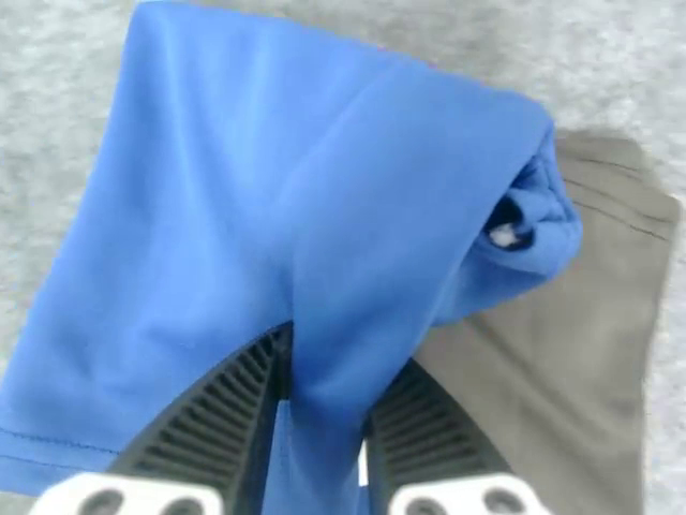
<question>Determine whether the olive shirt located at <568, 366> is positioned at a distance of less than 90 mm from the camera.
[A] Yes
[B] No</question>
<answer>B</answer>
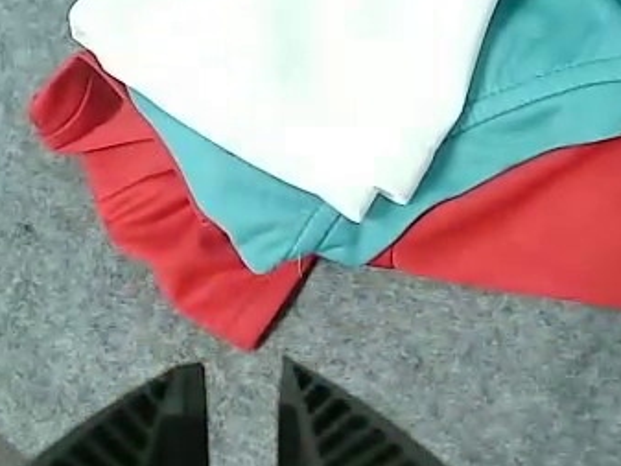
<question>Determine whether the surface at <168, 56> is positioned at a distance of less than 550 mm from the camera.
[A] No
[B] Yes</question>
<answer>B</answer>
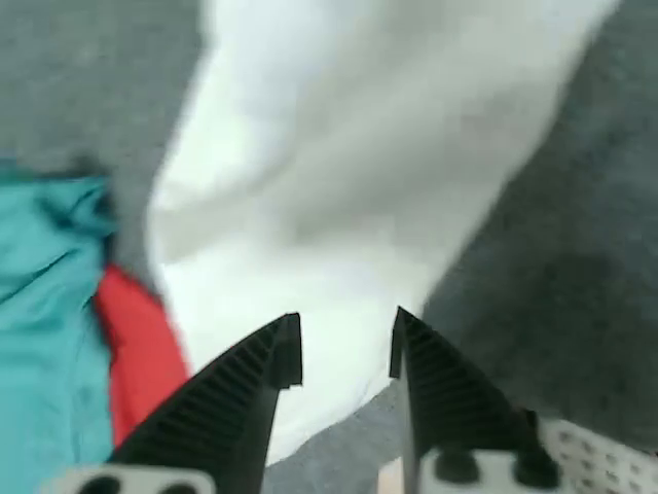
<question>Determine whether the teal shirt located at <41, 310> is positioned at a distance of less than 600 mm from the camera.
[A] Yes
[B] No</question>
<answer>A</answer>
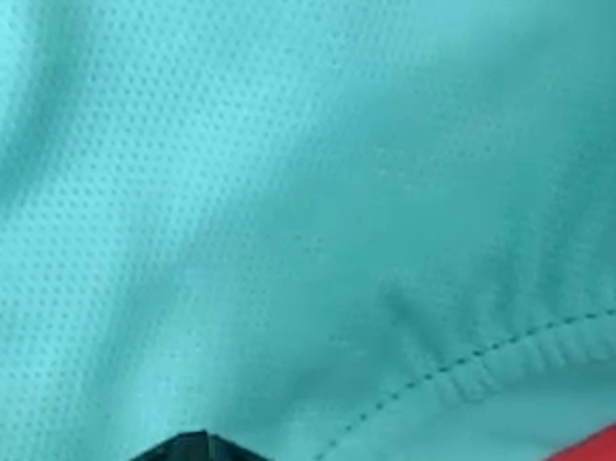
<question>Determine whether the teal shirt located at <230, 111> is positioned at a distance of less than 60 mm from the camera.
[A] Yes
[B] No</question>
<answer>B</answer>
